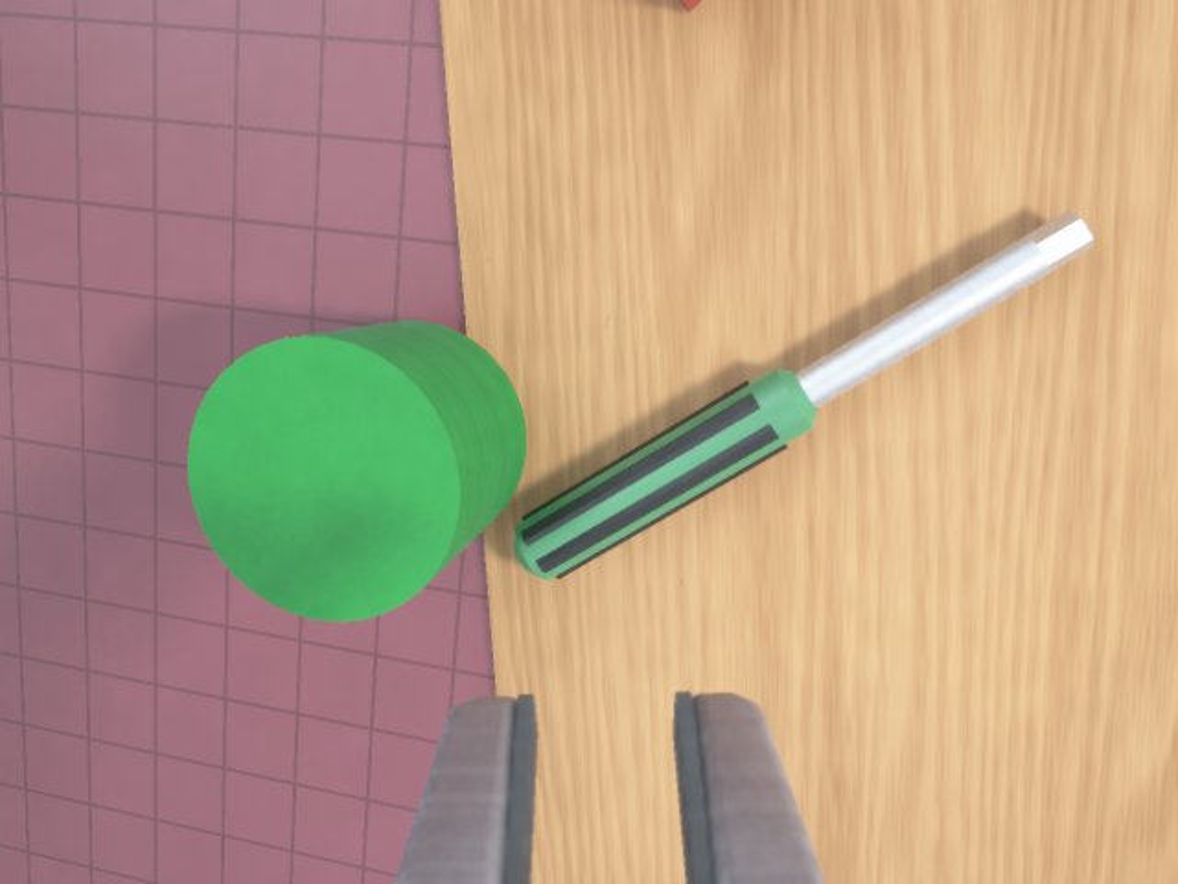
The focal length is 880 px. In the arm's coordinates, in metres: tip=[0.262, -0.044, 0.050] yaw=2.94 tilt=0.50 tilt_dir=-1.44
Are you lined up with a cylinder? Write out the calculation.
Cylinder: at (354, 465)
Going straight down, the gripper lands at: (680, 491)
Offset right in the picture ≈ -0.063 m
Offset up in the picture ≈ 0.013 m
Picture right, in the arm's axes = (cos(yaw), sin(yaw)) = (cos(2.94), sin(2.94)) = (-0.980, 0.200)
Picture up, in the arm's axes = (-sin(yaw), cos(yaw)) = (-0.200, -0.980)
Move = offset right · picture right + offset up · picture up = -0.063 · (-0.980, 0.200) + 0.013 · (-0.200, -0.980) = (0.059, -0.025) m
Goal = tip + move = (0.262, -0.044) + (0.059, -0.025) = (0.321, -0.069) m
Length of the move = √(0.059² + (-0.025)²) = 0.064 m
Lined up (within 0.02 m)? 0.064 ≥ 0.02, so no
